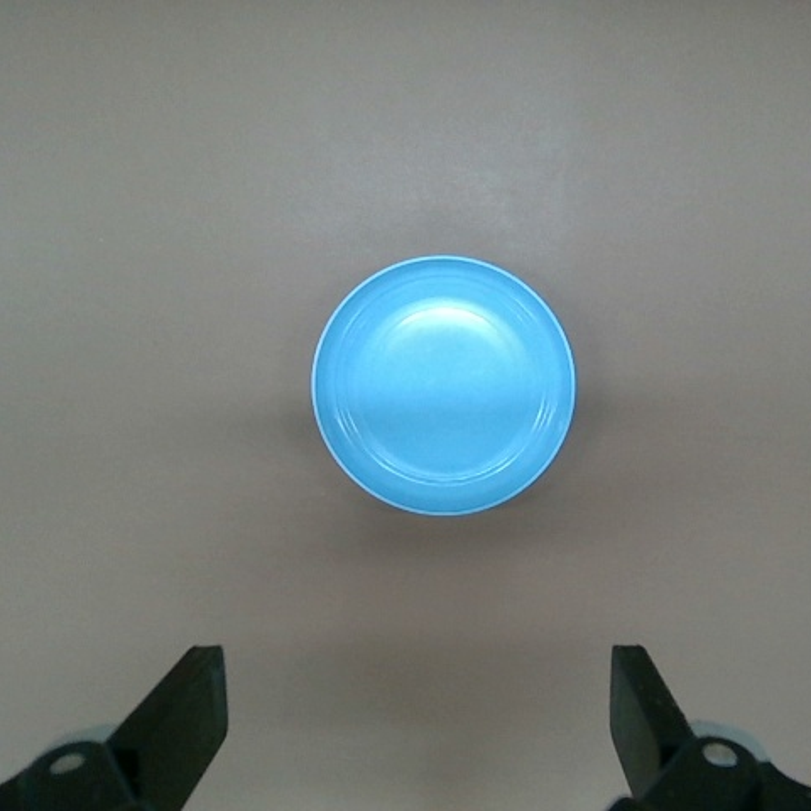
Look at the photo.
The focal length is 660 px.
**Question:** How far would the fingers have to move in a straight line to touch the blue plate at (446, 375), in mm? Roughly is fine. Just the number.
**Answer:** 355

